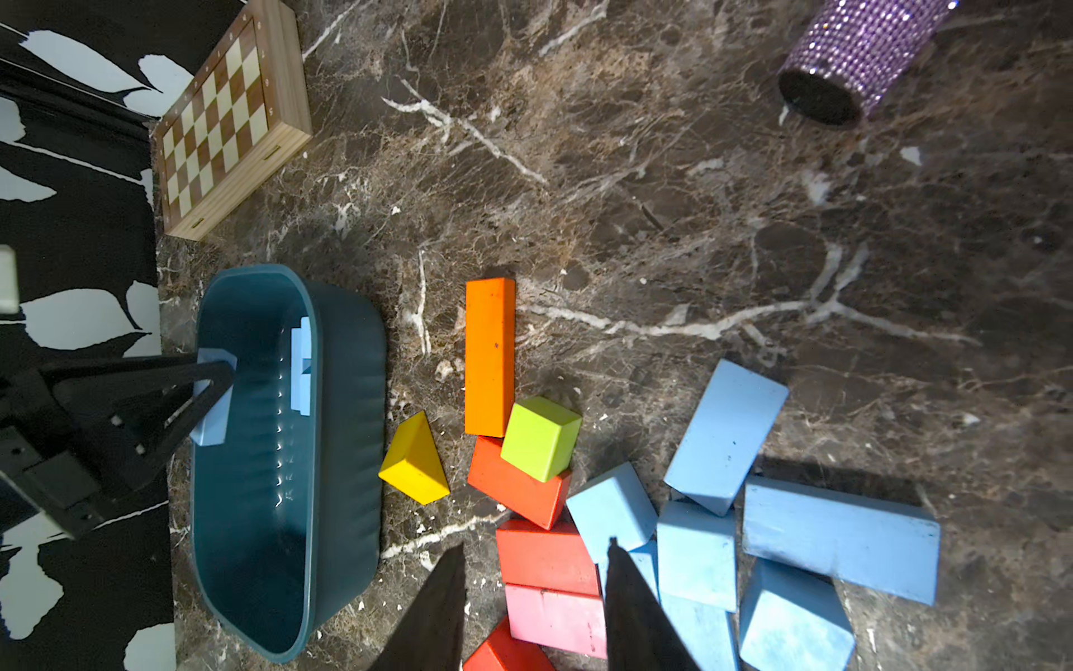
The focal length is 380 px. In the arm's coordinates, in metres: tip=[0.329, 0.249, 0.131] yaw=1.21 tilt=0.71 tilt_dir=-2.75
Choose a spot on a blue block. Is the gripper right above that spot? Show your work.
Blue block: at (743, 399)
Where the gripper would land: (648, 456)
Offset right in the picture: about 0.045 m
Offset up in the picture: about 0.032 m
Picture right, in the arm's axes = (cos(yaw), sin(yaw)) = (cos(1.21), sin(1.21)) = (0.353, 0.936)
Picture up, in the arm's axes = (-sin(yaw), cos(yaw)) = (-0.936, 0.353)
Move = offset right * picture right + offset up * picture up = 0.045 * (0.353, 0.936) + 0.032 * (-0.936, 0.353) = (-0.014, 0.053) m
Goal = tip + move = (0.329, 0.249) + (-0.014, 0.053) = (0.315, 0.302) m
Length of the move = sqrt((-0.014)^2 + 0.053^2) = 0.055 m
Lined up (within 0.02 m)? 0.055 >= 0.02, so no
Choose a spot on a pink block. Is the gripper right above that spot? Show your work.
Pink block: at (553, 618)
Where the gripper would land: (648, 456)
Offset right in the picture: about -0.047 m
Offset up in the picture: about -0.085 m
Picture right, in the arm's axes = (cos(yaw), sin(yaw)) = (cos(1.21), sin(1.21)) = (0.353, 0.936)
Picture up, in the arm's axes = (-sin(yaw), cos(yaw)) = (-0.936, 0.353)
Move = offset right * picture right + offset up * picture up = -0.047 * (0.353, 0.936) + (-0.085) * (-0.936, 0.353) = (0.063, -0.074) m
Goal = tip + move = (0.329, 0.249) + (0.063, -0.074) = (0.392, 0.175) m
Length of the move = sqrt(0.063^2 + (-0.074)^2) = 0.097 m
Lined up (within 0.02 m)? 0.097 >= 0.02, so no
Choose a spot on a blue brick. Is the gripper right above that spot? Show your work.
Blue brick: at (698, 562)
Where the gripper would land: (648, 456)
Offset right in the picture: about 0.027 m
Offset up in the picture: about -0.032 m
Picture right, in the arm's axes = (cos(yaw), sin(yaw)) = (cos(1.21), sin(1.21)) = (0.353, 0.936)
Picture up, in the arm's axes = (-sin(yaw), cos(yaw)) = (-0.936, 0.353)
Move = offset right * picture right + offset up * picture up = 0.027 * (0.353, 0.936) + (-0.032) * (-0.936, 0.353) = (0.039, 0.014) m
Goal = tip + move = (0.329, 0.249) + (0.039, 0.014) = (0.368, 0.263) m
Length of the move = sqrt(0.039^2 + 0.014^2) = 0.041 m
Lined up (within 0.02 m)? 0.041 >= 0.02, so no
